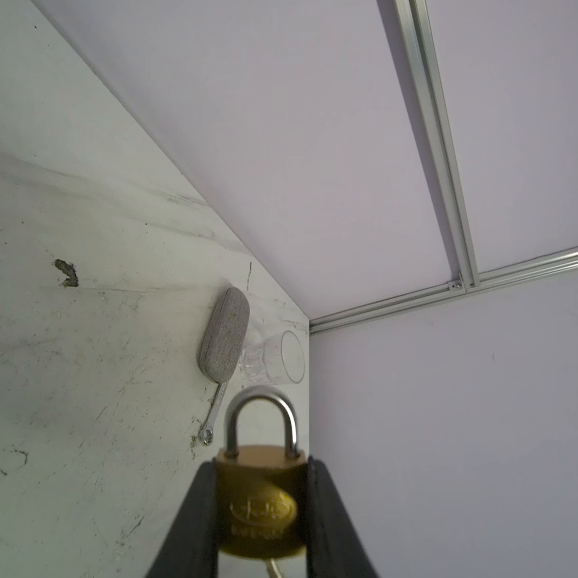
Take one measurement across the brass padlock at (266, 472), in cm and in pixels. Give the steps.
Physical span ≈ 2.2 cm
Endpoints: (216, 472), (305, 472)
Span in pixels = 305 − 216 = 89 px
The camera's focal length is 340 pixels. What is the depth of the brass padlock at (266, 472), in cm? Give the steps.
Depth = focal length × physical span ÷ span in pixels = 340 × 2.2 ÷ 89 = 8.4 cm
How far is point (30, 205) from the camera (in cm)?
34.3
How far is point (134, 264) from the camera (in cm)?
43.9
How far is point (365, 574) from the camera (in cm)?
5.6
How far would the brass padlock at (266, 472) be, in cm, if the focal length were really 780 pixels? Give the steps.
Depth = focal length × physical span ÷ span in pixels = 780 × 2.2 ÷ 89 = 19.3 cm
